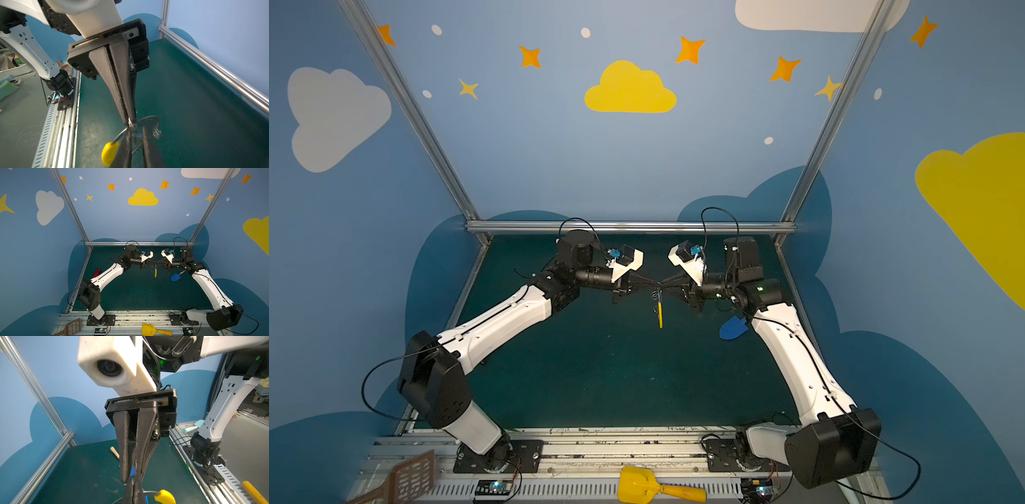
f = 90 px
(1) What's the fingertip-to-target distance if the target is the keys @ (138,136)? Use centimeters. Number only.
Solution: 0.7
